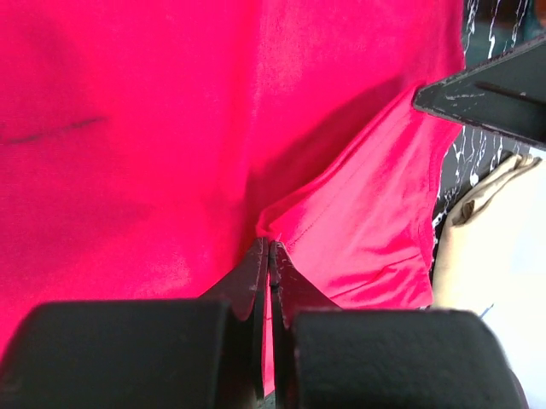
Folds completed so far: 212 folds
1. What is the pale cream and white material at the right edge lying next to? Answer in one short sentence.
It is next to the red fabric, on the right side.
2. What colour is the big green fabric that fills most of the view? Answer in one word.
Red
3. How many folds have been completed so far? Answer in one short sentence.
So far, 212 folds have been completed.
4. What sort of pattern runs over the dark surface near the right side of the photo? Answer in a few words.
White crackle-like streaks
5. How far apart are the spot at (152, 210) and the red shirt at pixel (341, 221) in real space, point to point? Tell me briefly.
They're about 13.4 cm apart.
